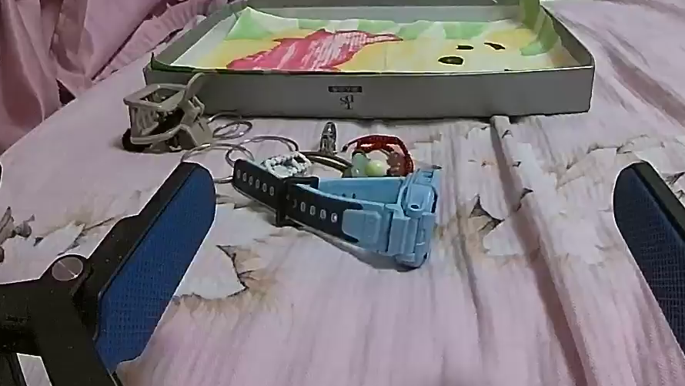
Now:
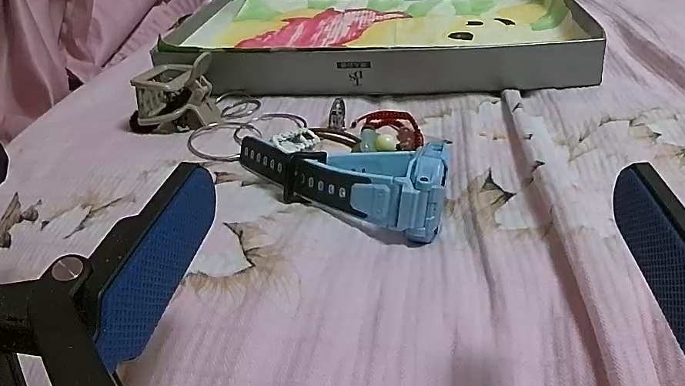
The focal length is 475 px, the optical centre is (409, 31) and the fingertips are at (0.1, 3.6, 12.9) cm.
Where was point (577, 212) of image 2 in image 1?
[564, 239]
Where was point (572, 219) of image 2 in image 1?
[558, 247]
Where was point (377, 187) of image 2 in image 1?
[368, 213]
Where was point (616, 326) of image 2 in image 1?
[599, 350]
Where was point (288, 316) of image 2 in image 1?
[280, 339]
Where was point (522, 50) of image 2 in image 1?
[512, 76]
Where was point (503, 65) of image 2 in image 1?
[493, 91]
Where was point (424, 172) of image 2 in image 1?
[414, 199]
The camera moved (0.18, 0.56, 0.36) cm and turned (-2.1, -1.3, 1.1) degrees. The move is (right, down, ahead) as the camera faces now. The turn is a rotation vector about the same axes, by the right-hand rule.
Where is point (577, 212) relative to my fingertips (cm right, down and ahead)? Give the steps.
Match in image 1: (564, 239)
Lens distortion: too large to triangulate
Depth by eye ≈ 17.8 cm
Right of the camera ≈ 7.0 cm
Down from the camera ≈ 7.5 cm
Offset = (right, down, depth) - fingertips = (7.0, 7.5, 17.8) - (0.1, 3.6, 12.9) = (6.9, 3.9, 4.9) cm
Between the fingers? no
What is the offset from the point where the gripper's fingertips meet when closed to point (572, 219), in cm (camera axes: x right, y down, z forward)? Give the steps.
Match in image 1: (558, 247)
Lens distortion: too large to triangulate
Depth by eye ≈ 17.3 cm
Right of the camera ≈ 6.6 cm
Down from the camera ≈ 7.6 cm
Offset = (right, down, depth) - fingertips = (6.6, 7.6, 17.3) - (0.1, 3.6, 12.9) = (6.5, 4.0, 4.4) cm
Between the fingers? no
